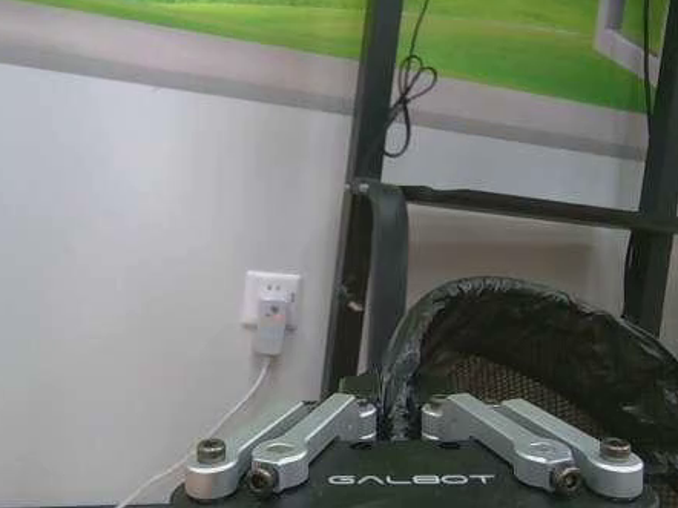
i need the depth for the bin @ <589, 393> Estimated at 298 millimetres.
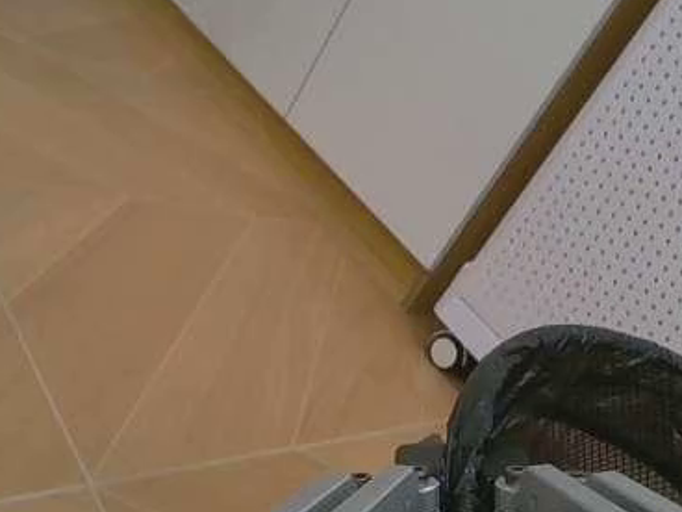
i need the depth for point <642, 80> Estimated at 834 millimetres.
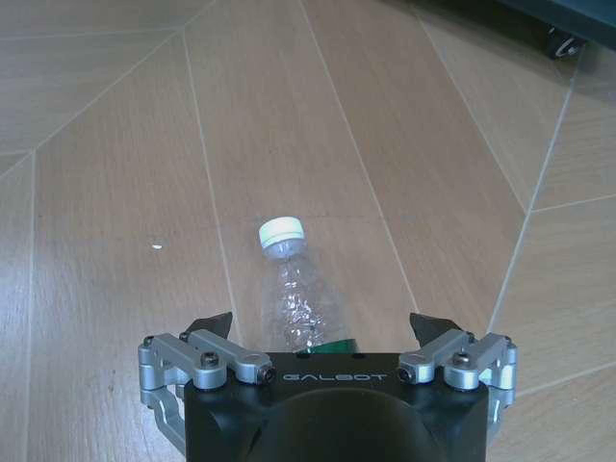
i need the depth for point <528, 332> Estimated at 307 millimetres.
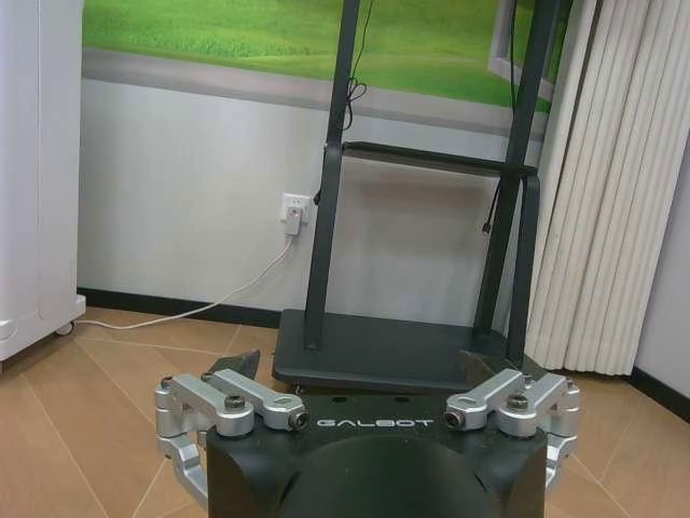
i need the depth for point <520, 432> Estimated at 137 millimetres.
